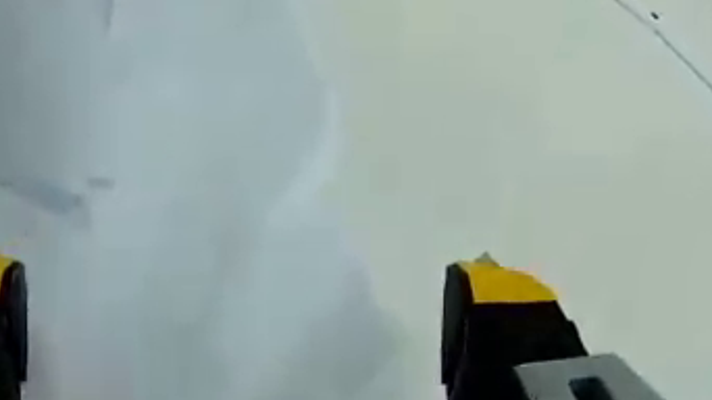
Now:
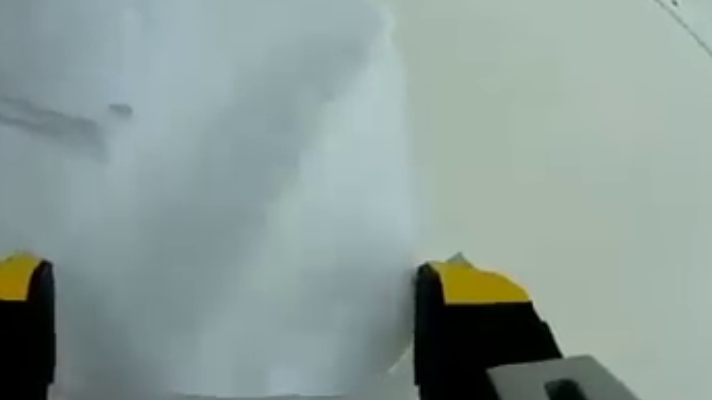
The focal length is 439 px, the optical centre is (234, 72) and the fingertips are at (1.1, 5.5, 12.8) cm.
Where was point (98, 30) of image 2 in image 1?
[80, 104]
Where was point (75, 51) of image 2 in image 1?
[61, 123]
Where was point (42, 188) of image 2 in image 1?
[38, 245]
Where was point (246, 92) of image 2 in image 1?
[212, 155]
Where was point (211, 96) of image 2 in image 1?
[181, 160]
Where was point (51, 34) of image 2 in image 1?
[39, 107]
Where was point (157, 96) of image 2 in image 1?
[131, 163]
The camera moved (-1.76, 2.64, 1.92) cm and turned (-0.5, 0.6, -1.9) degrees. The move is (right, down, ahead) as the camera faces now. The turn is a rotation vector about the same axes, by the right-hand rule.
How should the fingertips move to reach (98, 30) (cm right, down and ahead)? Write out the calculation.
In image 1: (80, 104)
Lens distortion: small
Corrected for the turn = (80, 104) rotated by (0.5, -0.6, 1.9) degrees = (74, 95)
Parallax in y = 95 - 30 = 65 px
Pixels from centre = 95 - 72 = 23 px
Depth = (focal length · move down - pixels from centre · move ahead) / parallax = (439 · 2.64 - 23 · 1.92) / 65 = (1158.96 - 44.16) / 65 = 1114.8 / 65 = 17.2 cm
Right of the camera ≈ -5.5 cm
Down from the camera ≈ -1.7 cm
Offset = (right, down, depth) - fingertips = (-5.5, -1.7, 17.2) - (1.1, 5.5, 12.8) = (-6.6, -7.2, 4.4) cm
Between the fingers? no
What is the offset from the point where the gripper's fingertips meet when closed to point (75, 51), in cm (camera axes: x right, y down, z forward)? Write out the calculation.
In image 1: (61, 123)
Lens distortion: too large to triangulate
Depth ≈ 16.6 cm
Right of the camera ≈ -6.3 cm
Down from the camera ≈ -0.8 cm
Offset = (right, down, depth) - fingertips = (-6.3, -0.8, 16.6) - (1.1, 5.5, 12.8) = (-7.4, -6.3, 3.8) cm
Between the fingers? no
